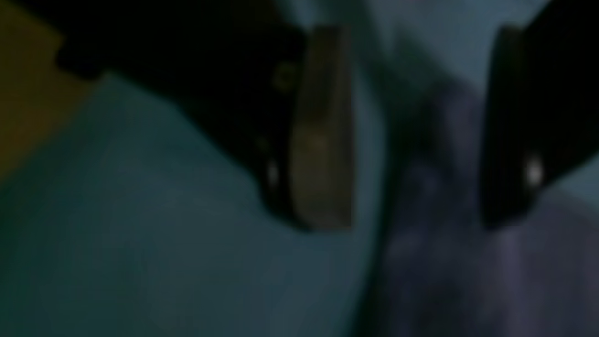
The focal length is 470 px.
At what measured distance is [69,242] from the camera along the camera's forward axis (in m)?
0.094

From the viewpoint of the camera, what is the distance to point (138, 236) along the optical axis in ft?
0.324

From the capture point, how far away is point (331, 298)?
109 millimetres

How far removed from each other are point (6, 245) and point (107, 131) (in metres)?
0.026

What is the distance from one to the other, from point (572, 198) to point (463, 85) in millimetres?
64

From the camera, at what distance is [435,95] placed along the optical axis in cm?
15.9

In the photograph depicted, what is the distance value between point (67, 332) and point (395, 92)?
101mm

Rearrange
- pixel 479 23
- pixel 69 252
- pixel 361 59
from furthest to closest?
pixel 479 23 → pixel 361 59 → pixel 69 252

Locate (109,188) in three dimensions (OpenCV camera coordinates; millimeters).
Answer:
(-34, 3, 101)

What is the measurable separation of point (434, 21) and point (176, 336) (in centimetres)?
14.6

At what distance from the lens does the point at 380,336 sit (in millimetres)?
108

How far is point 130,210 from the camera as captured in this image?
0.100 metres

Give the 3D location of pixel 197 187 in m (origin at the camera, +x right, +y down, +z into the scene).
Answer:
(-0.021, 0.004, 0.108)

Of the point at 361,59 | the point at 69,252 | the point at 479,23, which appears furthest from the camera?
the point at 479,23

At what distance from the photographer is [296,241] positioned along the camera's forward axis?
4.38 inches

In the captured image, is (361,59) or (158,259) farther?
(361,59)

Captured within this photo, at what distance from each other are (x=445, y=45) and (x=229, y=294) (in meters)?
0.128

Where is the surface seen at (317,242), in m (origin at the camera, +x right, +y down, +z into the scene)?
(0.003, 0.018, 0.113)

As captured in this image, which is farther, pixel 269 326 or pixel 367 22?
pixel 367 22

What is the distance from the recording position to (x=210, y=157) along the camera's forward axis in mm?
112

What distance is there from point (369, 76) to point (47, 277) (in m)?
0.095

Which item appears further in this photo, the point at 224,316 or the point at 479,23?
the point at 479,23

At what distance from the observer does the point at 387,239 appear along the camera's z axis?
11.8 cm
